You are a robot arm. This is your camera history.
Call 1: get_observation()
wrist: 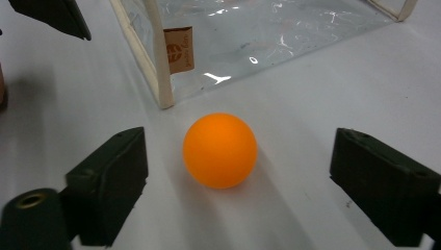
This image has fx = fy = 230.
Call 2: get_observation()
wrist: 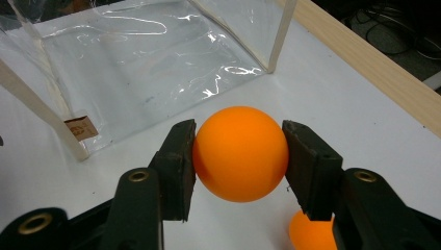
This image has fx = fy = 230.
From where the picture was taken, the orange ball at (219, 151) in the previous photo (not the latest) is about 4.2 inches away.
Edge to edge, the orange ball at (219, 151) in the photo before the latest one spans 1.5 inches.
